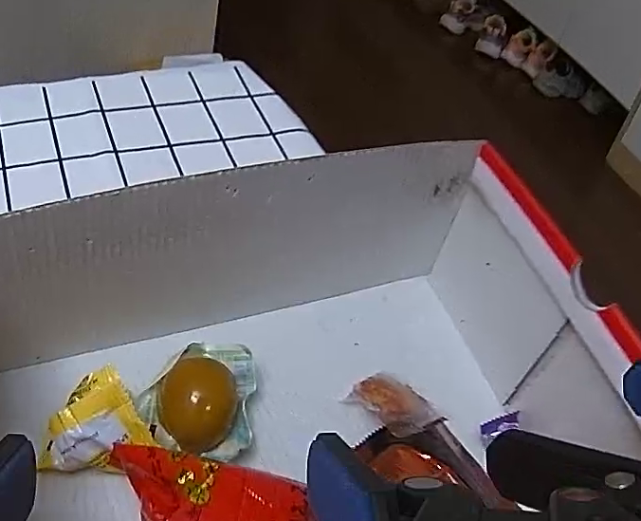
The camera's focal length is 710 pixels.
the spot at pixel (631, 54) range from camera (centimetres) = 174.3
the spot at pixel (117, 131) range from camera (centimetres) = 45.7
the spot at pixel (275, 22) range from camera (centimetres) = 206.2
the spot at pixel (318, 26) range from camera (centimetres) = 210.3
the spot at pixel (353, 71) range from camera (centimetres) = 195.3
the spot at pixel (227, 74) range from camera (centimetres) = 52.6
